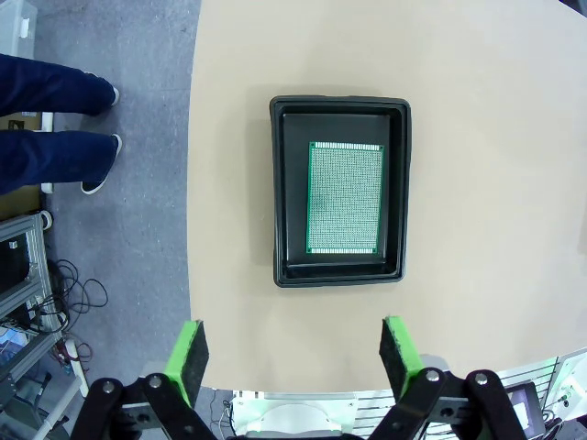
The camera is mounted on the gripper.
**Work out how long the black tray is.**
18.9 cm

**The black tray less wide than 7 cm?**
No

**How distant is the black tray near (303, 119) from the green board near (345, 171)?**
7.0 cm

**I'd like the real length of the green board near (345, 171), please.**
11.9 cm

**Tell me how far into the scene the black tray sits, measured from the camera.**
32.7 cm

